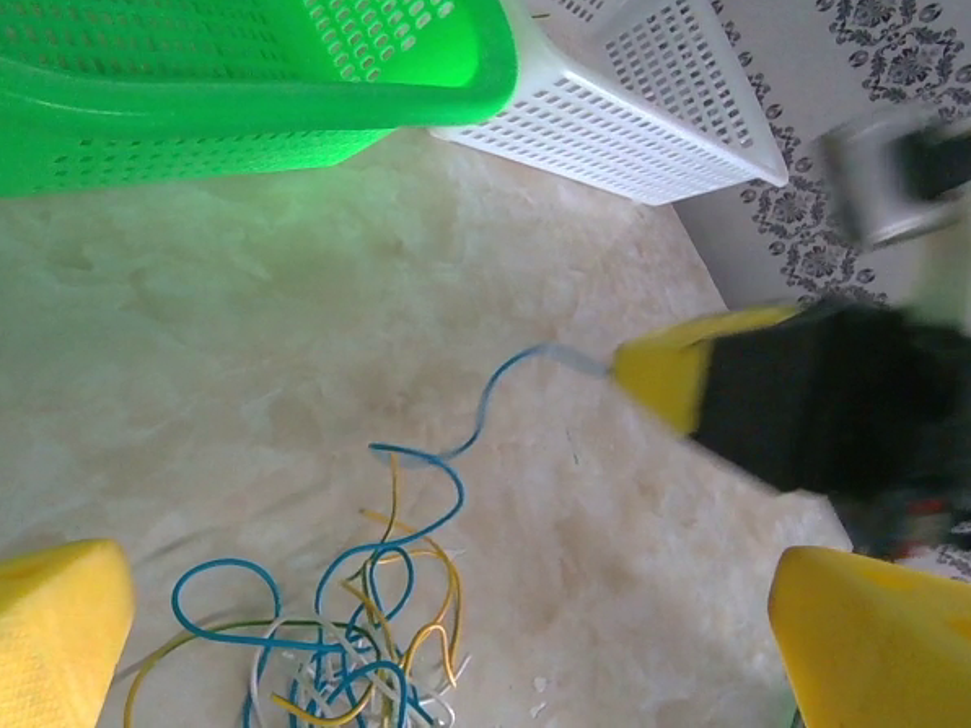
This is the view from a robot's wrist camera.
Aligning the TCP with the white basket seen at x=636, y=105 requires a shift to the right.
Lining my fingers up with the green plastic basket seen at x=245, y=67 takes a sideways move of 9.8 cm to the left.
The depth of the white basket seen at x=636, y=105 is 34.0 cm.
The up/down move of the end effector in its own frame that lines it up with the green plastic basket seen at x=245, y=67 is 5.6 cm up.
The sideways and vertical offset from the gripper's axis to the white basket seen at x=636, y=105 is 9.9 cm to the right and 3.6 cm up.
